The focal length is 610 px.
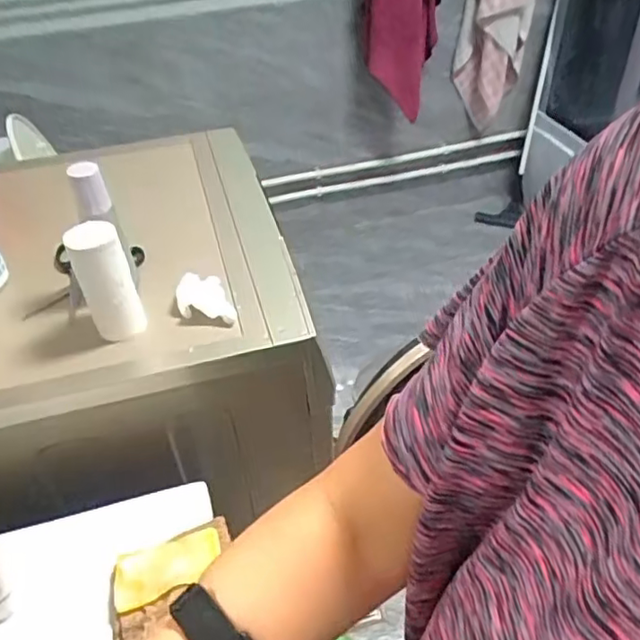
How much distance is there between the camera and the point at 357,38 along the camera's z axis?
5.314 ft

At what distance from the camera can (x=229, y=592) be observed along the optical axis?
1.083 ft

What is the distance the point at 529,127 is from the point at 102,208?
192.1 centimetres

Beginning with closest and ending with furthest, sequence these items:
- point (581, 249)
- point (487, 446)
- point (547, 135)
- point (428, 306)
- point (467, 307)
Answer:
1. point (581, 249)
2. point (487, 446)
3. point (467, 307)
4. point (428, 306)
5. point (547, 135)

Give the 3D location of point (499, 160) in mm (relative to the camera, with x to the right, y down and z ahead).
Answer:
(646, -575, 2175)

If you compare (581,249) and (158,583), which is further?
(158,583)

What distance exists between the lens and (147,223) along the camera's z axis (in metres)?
1.091

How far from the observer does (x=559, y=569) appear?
261 millimetres

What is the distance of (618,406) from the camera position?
0.231 metres

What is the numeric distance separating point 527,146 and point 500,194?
0.217 meters

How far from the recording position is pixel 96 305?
2.193 feet

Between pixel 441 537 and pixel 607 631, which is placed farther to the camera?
pixel 441 537

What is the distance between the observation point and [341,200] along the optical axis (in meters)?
1.963

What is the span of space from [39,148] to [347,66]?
866 mm

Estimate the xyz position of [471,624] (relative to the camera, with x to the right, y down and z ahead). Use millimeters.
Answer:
(75, 152, 302)

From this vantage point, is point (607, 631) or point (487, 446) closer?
point (607, 631)

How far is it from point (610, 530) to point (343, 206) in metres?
1.794

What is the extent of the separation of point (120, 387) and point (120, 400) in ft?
0.053

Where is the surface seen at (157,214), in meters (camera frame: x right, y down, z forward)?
(-0.289, -0.187, 1.074)

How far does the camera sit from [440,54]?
6.349 ft

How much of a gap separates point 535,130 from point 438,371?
2156 mm

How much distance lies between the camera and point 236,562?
34.1 cm

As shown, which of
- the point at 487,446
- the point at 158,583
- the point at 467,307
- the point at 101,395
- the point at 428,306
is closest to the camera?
the point at 487,446
